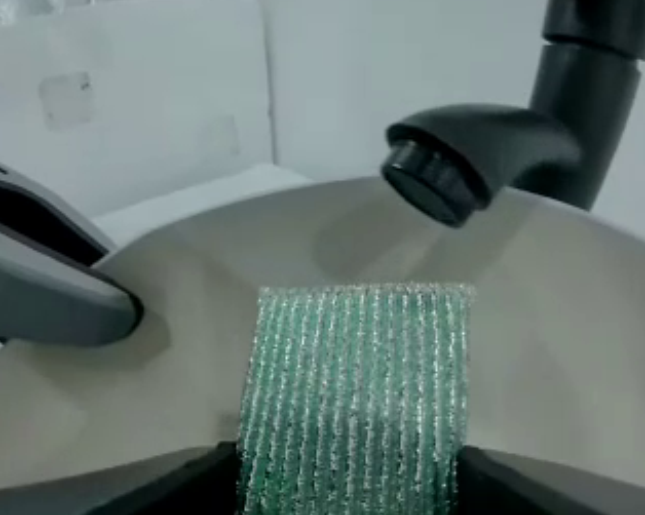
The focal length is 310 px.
What's the range from the camera to point (109,62) (inches)? Digits only.
Answer: 11.4
Need depth of the scrubber seen at (358,429) from the camera. Answer in inches. Digits only.
Answer: 3.1
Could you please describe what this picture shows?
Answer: A gripper holds a green and silver striped scrubbing pad over a pale basin, with a black faucet at the upper right and a grey and black object at the left edge.
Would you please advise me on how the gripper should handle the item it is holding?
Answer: Keep a firm grip on the sides of the soft pad and press its free end gently against the surface being scrubbed.
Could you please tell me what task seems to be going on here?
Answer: The gripper seems to be using a scrubbing pad to clean the sink.
